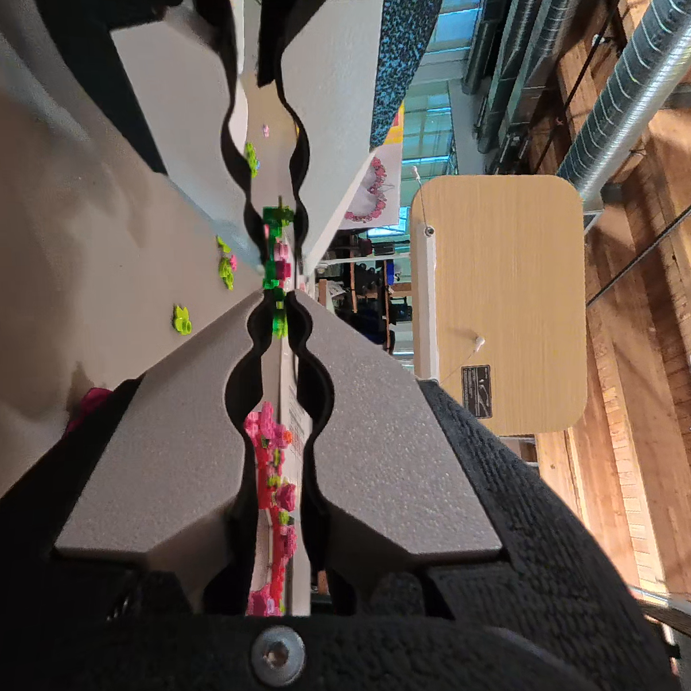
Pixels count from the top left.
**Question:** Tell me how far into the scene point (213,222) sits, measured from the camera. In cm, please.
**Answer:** 14.9 cm

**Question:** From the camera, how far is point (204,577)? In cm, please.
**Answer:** 7.1 cm

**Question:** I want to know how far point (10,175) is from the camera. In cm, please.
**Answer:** 11.1 cm

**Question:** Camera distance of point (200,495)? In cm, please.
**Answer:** 7.0 cm

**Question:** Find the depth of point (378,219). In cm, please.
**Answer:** 72.9 cm

